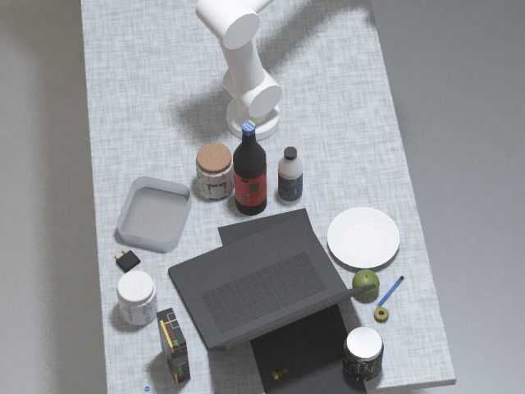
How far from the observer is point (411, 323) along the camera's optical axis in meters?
3.098

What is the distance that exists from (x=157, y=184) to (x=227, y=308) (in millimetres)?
377

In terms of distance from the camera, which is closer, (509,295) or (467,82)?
(509,295)

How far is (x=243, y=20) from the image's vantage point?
3010mm

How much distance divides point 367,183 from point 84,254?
1.138m

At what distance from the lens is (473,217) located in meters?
4.174

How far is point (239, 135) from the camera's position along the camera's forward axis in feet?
11.101

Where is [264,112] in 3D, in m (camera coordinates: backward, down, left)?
(-3.328, -0.203, -0.005)

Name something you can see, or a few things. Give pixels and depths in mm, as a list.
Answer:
- box (173, 345): 2881 mm
- jar (137, 298): 3020 mm

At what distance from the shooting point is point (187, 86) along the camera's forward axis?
349.1 centimetres

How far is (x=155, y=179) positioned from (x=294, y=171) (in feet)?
1.127

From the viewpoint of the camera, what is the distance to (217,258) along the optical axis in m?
3.186

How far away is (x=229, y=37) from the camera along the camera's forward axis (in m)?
3.021

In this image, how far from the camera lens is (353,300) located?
313.4cm

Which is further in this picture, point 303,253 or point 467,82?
point 467,82

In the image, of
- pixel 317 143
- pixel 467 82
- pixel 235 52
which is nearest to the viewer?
pixel 235 52

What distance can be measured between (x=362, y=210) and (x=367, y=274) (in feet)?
0.660

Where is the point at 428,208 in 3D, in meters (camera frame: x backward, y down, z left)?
(-4.194, 0.036, -0.504)
